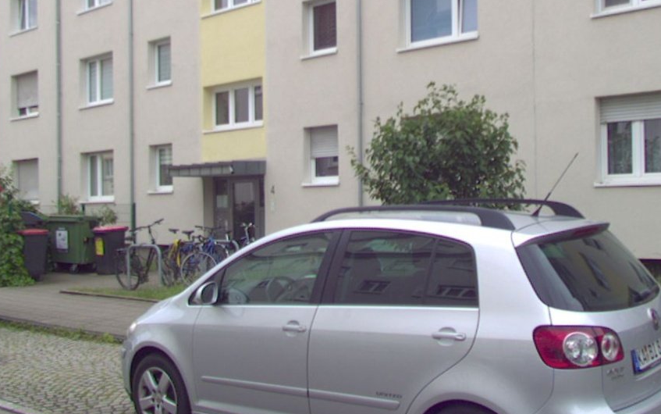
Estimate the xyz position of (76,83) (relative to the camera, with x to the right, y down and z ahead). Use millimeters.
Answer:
(-7516, -3575, 23047)

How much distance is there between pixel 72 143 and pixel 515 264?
21.2 meters

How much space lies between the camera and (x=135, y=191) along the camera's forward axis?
21105 mm

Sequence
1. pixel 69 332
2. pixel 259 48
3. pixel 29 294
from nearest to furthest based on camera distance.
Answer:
pixel 69 332, pixel 29 294, pixel 259 48

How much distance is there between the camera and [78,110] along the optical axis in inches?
905

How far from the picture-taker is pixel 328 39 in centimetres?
1731

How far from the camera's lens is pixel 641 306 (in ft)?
13.2

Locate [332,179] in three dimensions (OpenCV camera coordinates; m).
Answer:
(0.02, -0.59, 16.79)

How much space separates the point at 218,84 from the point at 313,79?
3.16 m

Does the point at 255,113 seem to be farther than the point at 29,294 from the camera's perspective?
Yes

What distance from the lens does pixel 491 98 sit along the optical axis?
13.9m

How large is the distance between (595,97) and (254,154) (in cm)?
809

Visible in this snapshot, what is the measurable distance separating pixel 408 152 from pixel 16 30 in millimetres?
19718

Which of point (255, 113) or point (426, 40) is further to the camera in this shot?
point (255, 113)

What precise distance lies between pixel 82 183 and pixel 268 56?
8418 mm

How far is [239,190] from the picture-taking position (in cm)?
2024

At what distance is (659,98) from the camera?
12222 mm

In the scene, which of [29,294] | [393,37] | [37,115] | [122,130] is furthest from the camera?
[37,115]

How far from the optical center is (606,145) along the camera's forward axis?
12818 mm

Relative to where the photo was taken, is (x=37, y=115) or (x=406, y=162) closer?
(x=406, y=162)

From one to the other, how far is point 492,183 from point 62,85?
16701 millimetres

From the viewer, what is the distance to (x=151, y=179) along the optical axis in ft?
68.4

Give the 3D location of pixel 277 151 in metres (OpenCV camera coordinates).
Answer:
(-1.20, -1.22, 17.54)
